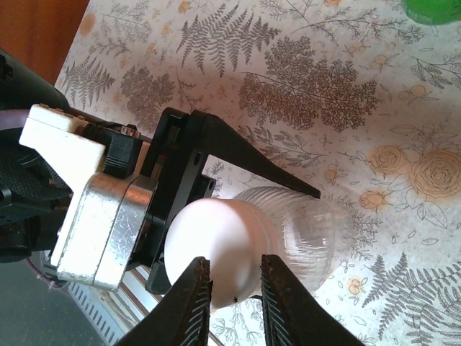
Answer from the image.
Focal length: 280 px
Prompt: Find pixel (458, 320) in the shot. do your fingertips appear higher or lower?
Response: higher

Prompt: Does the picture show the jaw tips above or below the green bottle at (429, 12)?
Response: below

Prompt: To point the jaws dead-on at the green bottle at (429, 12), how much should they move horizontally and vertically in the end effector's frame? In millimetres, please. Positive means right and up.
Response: +170, +89

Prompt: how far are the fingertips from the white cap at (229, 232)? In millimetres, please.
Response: 13

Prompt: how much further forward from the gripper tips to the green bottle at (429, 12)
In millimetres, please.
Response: 210

